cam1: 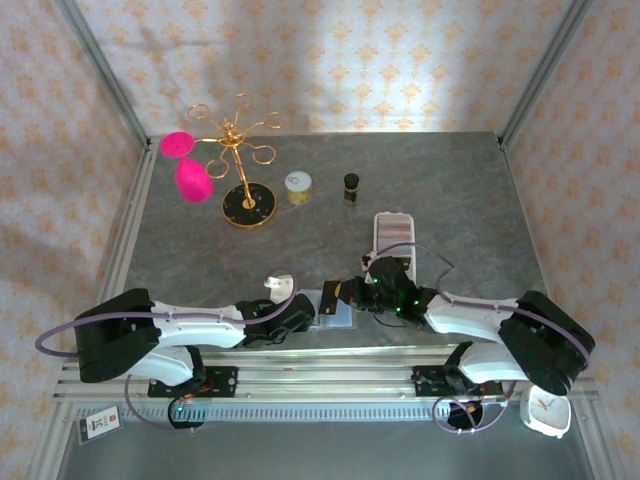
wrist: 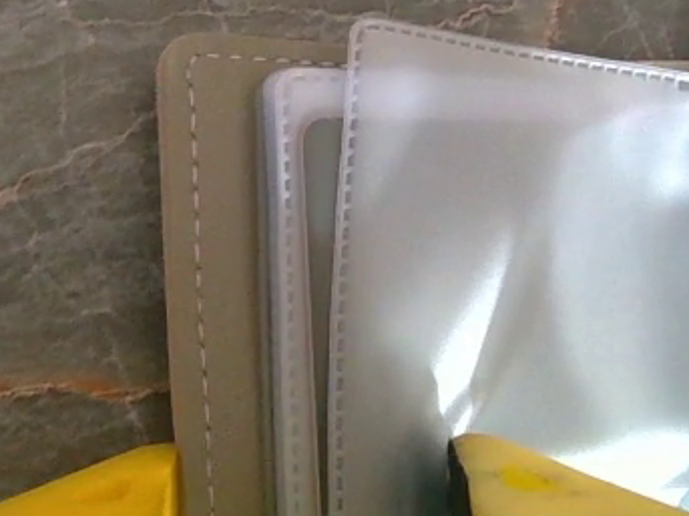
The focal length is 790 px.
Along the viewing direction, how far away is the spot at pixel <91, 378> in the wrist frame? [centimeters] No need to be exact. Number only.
9
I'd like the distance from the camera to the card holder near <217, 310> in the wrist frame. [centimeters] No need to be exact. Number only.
9
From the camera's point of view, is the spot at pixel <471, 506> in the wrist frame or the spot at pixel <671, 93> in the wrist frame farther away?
spot at pixel <671, 93> in the wrist frame
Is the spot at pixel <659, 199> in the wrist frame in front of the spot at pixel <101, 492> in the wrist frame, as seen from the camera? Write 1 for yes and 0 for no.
0
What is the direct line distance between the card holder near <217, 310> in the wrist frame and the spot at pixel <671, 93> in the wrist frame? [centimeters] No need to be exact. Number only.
7
